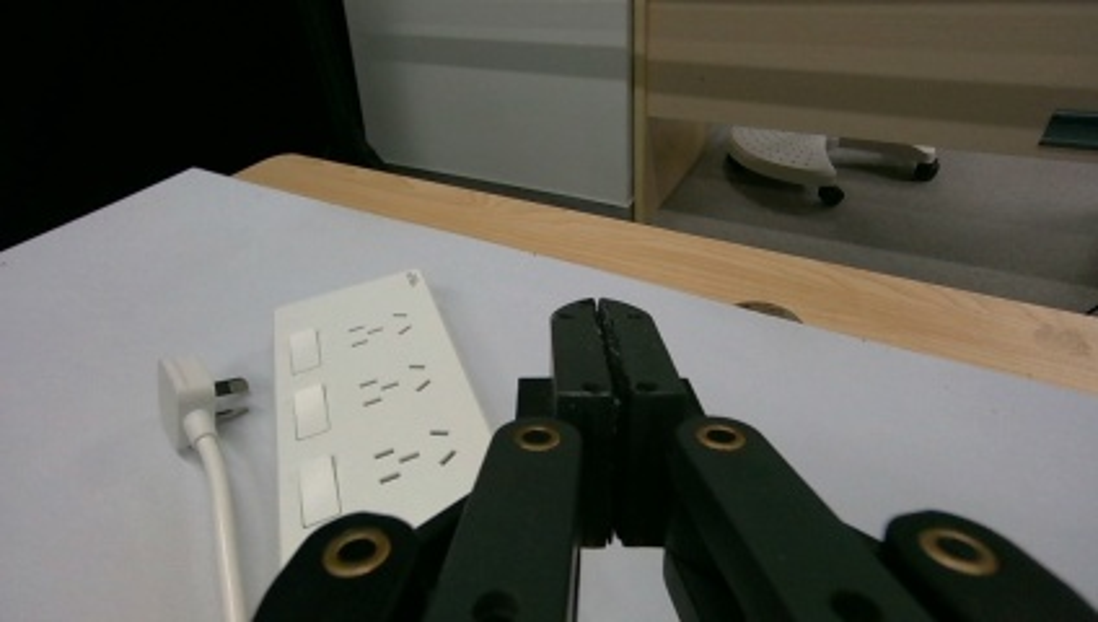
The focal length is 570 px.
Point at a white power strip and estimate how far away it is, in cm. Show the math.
Pixel: (381, 434)
Edge pixels: (277, 435), (467, 383)
Span in the image = √((467 − 277)² + (435 − 383)²) = 197 px
Physical span ≈ 8.3 cm
Depth = focal length × physical span ÷ span in the image = 570 × 8.3 ÷ 197 = 24.0 cm
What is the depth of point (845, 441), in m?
0.240
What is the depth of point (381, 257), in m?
0.392
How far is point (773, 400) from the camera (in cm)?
26.2
